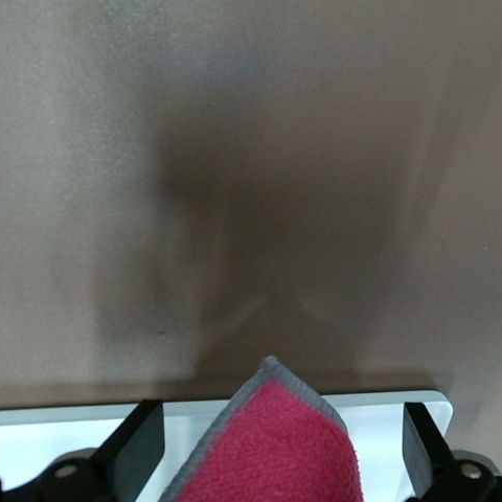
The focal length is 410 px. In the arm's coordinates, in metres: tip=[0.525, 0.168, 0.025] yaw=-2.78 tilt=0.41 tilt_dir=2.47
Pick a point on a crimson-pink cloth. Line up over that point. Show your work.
Crimson-pink cloth: pixel (278, 450)
Spot straight below the gripper: (285, 408)
Gap right in the picture ≈ -0.006 m
Gap up in the picture ≈ 0.008 m (as if seen from straight overhead; perspective puts the point's pixel below the landing spot)
Picture right, in the arm's axes = (cos(yaw), sin(yaw)) = (cos(-2.78), sin(-2.78)) = (-0.935, -0.354)
Picture up, in the arm's axes = (-sin(yaw), cos(yaw)) = (0.354, -0.935)
Move = gap right × picture right + gap up × picture up = -0.006 × (-0.935, -0.354) + 0.008 × (0.354, -0.935) = (0.008, -0.005) m
Goal = tip + move = (0.525, 0.168) + (0.008, -0.005) = (0.533, 0.163) m
Length of the move = √(0.008² + (-0.005)²) = 0.009 m
Lined up before the move (within 0.02 m)? 0.009 < 0.02, so yes
